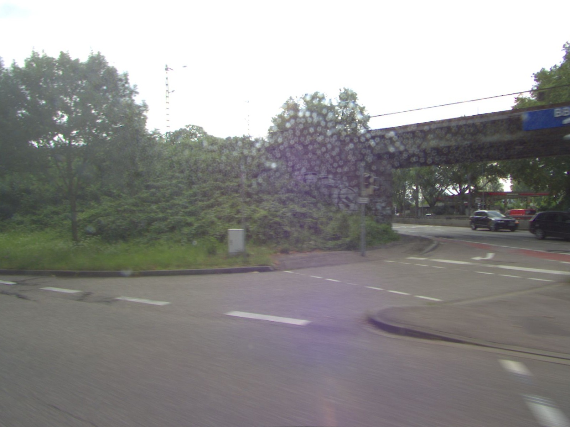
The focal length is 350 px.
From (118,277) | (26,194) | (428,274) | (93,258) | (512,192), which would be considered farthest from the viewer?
(512,192)

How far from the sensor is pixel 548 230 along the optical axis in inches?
683

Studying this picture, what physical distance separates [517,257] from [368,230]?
7.23 metres

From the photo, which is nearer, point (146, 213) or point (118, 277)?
point (118, 277)

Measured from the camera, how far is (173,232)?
16.0 meters

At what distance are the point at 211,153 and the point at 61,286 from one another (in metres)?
18.0

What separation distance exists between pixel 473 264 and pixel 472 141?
11.5 metres

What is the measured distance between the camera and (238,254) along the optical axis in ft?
44.9

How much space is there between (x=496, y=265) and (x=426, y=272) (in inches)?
103

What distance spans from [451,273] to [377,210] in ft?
41.9

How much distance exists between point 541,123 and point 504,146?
19.3 meters

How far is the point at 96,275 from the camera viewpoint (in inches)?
437

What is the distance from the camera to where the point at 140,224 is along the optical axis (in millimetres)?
18516

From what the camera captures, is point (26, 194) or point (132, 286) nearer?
point (132, 286)

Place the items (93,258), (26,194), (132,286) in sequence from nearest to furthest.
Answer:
(132,286)
(93,258)
(26,194)

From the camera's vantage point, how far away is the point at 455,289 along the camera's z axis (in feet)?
24.4

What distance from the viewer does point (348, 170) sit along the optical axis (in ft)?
75.0

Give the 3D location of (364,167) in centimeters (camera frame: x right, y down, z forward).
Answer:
(517, -287, 2258)

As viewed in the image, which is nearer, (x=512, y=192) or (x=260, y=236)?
(x=260, y=236)

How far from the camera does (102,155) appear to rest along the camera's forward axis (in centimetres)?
1558

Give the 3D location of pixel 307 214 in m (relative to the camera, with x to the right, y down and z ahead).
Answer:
(1.26, 0.04, 19.19)

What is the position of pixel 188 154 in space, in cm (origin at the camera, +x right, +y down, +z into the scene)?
(-717, -425, 2659)

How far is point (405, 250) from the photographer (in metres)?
15.4
